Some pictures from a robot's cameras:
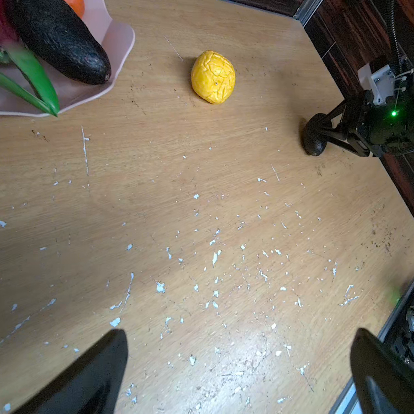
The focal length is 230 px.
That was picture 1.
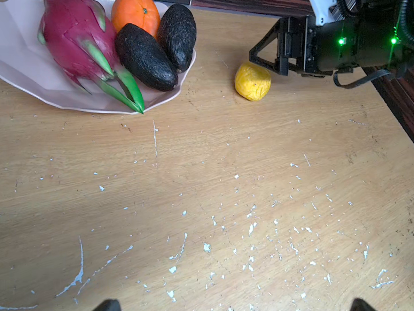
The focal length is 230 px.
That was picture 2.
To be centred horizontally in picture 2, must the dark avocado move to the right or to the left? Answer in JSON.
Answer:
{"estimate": "right"}
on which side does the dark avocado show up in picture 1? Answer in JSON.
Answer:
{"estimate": "left"}
